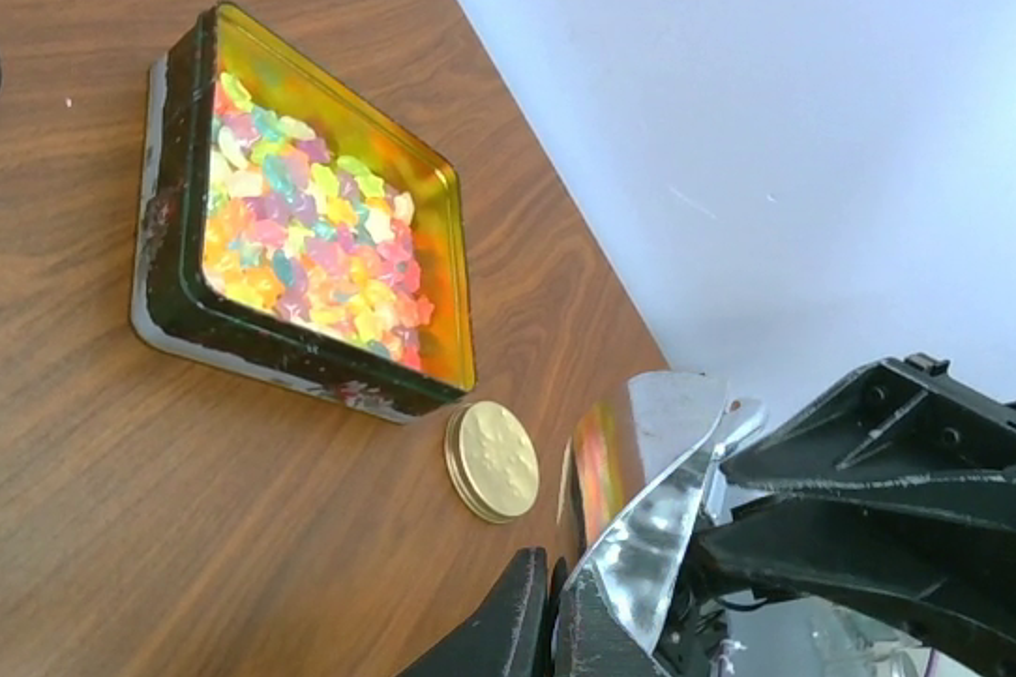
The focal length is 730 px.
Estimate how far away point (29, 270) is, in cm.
29.1
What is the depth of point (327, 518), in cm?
37.7
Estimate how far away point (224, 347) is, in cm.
33.3
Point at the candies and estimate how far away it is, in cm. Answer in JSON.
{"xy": [323, 220], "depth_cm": 42.4}
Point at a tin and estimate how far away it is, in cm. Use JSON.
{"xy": [164, 269], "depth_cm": 30.8}
